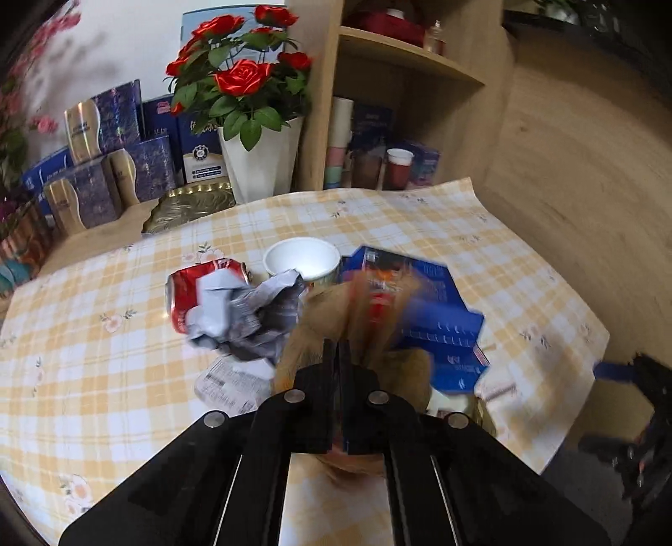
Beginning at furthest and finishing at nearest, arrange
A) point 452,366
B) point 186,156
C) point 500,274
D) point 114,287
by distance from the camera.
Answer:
1. point 186,156
2. point 500,274
3. point 114,287
4. point 452,366

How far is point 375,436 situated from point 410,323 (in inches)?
5.16

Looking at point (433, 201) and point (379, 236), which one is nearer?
point (379, 236)

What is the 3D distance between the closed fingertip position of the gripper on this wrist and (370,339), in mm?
21

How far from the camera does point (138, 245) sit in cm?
35.4

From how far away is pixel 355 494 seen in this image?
0.532 ft

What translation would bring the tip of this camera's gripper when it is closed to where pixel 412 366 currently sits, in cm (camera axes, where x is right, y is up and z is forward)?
(4.6, -1.6, 0.9)

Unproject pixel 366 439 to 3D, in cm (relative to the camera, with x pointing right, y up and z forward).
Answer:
(1.0, -4.8, 6.6)

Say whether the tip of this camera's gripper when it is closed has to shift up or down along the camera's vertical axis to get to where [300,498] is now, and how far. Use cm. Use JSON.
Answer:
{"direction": "down", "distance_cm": 14.7}

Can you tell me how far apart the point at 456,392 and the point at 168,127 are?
2.523 ft

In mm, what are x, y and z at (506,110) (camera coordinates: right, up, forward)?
(490, 479, 492)

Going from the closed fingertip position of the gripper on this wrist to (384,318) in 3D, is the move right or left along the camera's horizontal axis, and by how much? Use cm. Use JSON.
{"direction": "right", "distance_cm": 2.7}

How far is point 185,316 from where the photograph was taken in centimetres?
22.5

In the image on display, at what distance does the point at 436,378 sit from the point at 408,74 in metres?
0.899

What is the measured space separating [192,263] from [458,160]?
0.698 m

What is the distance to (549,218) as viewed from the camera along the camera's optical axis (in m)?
0.493

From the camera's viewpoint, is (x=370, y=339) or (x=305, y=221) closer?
(x=370, y=339)

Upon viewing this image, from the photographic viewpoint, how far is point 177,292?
0.238 metres

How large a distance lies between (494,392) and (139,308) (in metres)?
0.456

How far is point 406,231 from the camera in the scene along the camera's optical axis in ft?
1.494

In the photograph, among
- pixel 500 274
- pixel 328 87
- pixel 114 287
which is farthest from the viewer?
pixel 500 274

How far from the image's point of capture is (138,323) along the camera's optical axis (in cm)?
25.4

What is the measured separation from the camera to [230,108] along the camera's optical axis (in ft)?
1.013

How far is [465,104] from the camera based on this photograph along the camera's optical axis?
509mm

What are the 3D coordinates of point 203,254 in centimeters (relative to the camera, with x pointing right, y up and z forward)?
(-19.9, 3.8, 35.7)

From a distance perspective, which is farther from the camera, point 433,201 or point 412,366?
point 433,201

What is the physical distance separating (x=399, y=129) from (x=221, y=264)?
79.4 cm
